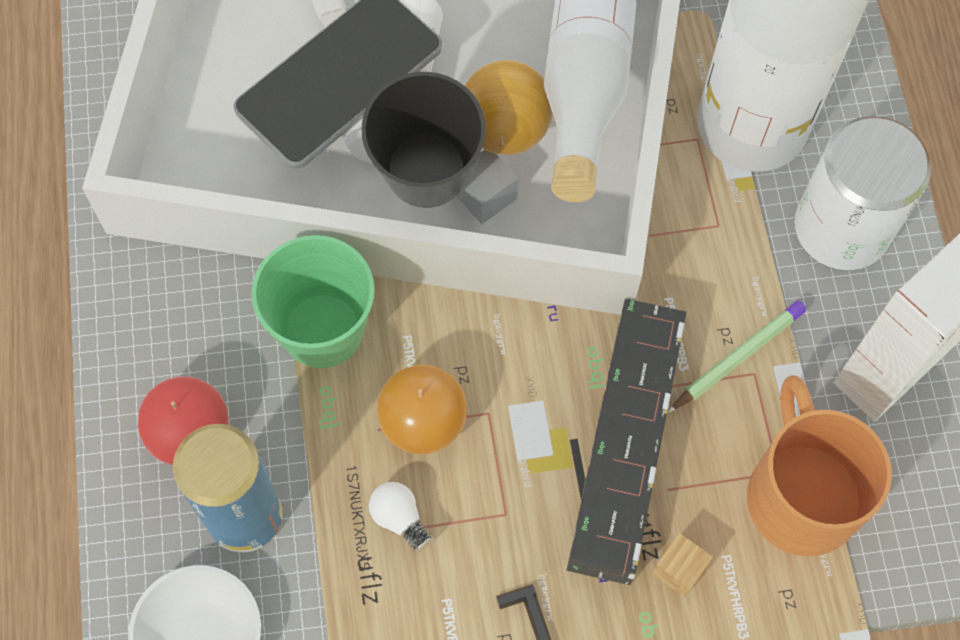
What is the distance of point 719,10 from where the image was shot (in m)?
1.191

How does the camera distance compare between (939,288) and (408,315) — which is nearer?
(939,288)

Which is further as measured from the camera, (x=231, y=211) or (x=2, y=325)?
(x=2, y=325)

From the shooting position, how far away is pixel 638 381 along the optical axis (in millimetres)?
1028

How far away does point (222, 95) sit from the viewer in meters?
1.151

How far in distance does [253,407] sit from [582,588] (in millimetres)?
269

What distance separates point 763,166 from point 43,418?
95.3cm

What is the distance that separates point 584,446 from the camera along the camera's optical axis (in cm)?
104.9

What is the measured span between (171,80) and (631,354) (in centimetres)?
42.7

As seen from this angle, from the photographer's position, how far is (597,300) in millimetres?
1070

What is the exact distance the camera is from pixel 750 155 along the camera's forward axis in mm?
1111

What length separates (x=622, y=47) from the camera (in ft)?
3.418

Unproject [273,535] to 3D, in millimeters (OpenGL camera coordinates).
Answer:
(-143, -150, -1018)

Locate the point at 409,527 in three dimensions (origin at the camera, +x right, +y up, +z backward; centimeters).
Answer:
(-4.8, -14.2, -100.3)

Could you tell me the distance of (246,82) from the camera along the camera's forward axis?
1.155 m

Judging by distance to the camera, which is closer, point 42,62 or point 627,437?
point 627,437

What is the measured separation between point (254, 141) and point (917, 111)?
40.87 inches
